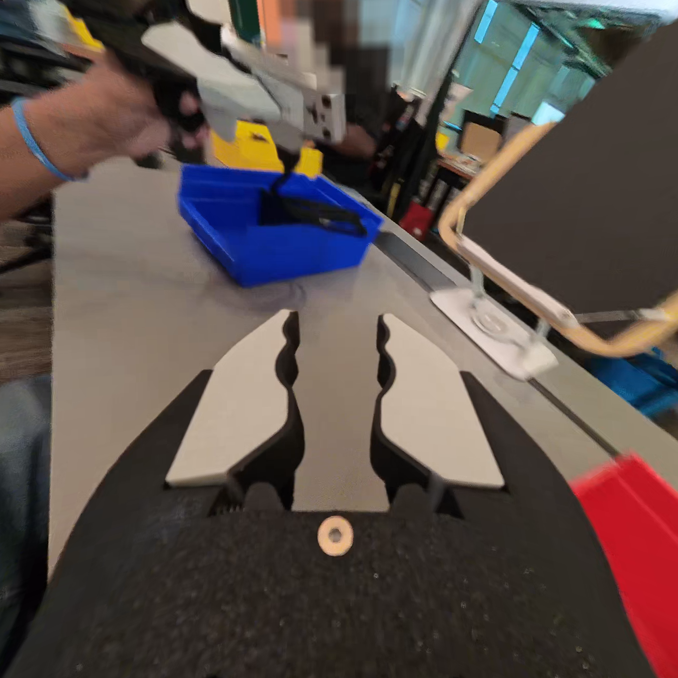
Query: I'm checking: the switch seen at [326, 117] further than 300 mm from the camera?
Result: no
Query: I'm checking: the yellow bin seen at [253, 147] further than 600 mm from the camera?
Result: yes
Query: I'm checking: the blue bin seen at [279, 235] further than 600 mm from the camera?
Result: no
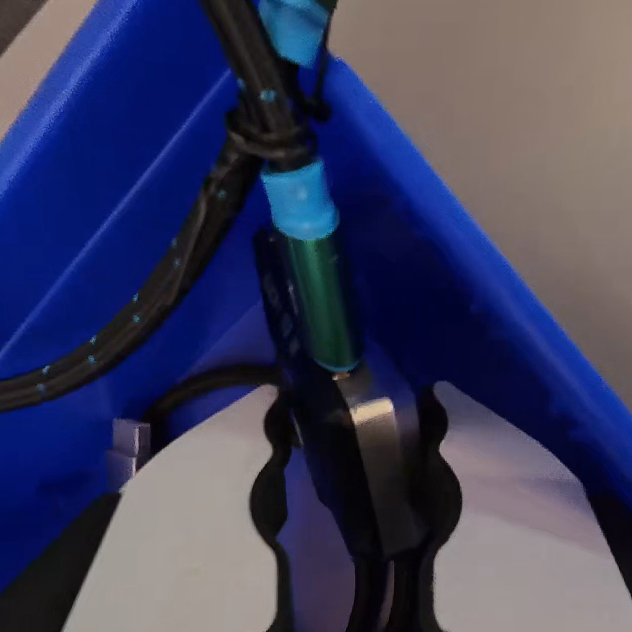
Query: I'm checking: the green plug seen at [326, 312] further than 50 mm from the camera?
Result: yes
Query: I'm checking: the blue bin seen at [90, 222] further than 70 mm from the camera?
Result: yes
Query: I'm checking: the surface at [63, 78] further than 70 mm from the camera?
Result: yes
